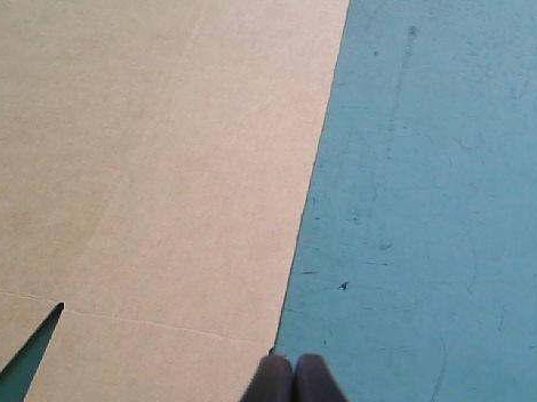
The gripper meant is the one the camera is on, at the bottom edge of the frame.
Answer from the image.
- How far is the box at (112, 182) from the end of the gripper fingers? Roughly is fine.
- About 217mm
